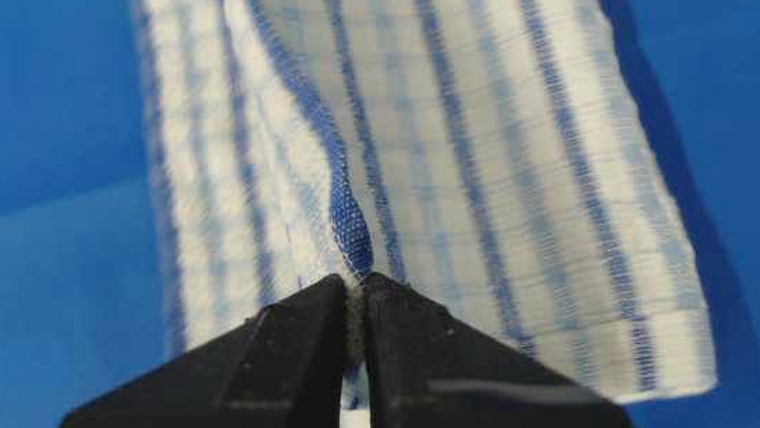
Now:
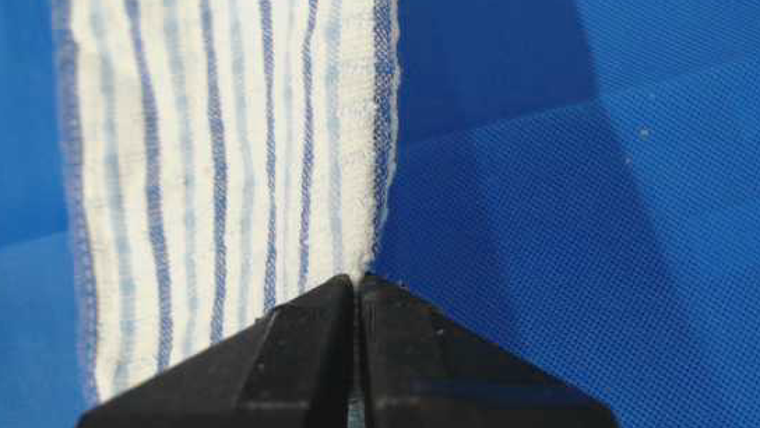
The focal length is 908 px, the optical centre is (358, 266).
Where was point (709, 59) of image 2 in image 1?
out of view
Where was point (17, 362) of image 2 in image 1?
[123, 293]
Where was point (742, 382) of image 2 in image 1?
out of view
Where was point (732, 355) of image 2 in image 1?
out of view
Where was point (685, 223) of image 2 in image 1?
out of view
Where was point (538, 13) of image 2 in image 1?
out of view
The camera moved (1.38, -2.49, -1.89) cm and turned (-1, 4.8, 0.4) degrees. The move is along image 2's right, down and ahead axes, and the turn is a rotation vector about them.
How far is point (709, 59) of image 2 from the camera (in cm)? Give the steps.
In image 1: out of view, so can't triangulate
Estimated depth ≈ 25.5 cm
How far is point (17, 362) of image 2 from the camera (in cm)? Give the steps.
In image 1: (123, 293)
Lens distortion: small
With the camera's turn undone = (123, 293) rotated by (1, -4.8, -0.4) degrees = (40, 280)
Disparity in y = 280 - 362 = -82 px
Pixels from centre = 280 - 266 = 14 px
Depth = (focal length · move down - pixels from centre · move ahead) / disparity = (908 · (-2.49) - 14 · (-1.89)) / (-82) = (-2260.92 - (-26.46)) / (-82) = -2234.46 / (-82) = 27.2 cm
